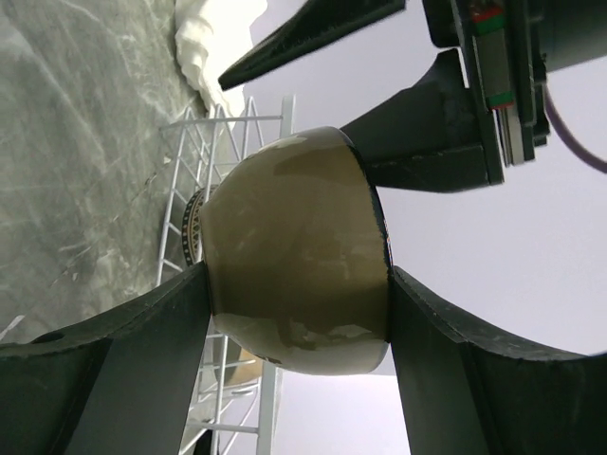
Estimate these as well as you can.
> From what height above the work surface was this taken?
It's 13 centimetres up.
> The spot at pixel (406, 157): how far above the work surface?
It's 17 centimetres up.
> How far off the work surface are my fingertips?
The tips are 13 centimetres up.
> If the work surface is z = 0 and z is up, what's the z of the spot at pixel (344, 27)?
It's 14 centimetres up.
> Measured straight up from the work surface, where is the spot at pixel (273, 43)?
Its height is 11 centimetres.
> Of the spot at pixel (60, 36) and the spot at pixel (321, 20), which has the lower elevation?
It's the spot at pixel (60, 36).
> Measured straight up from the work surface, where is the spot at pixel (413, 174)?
It's 17 centimetres up.
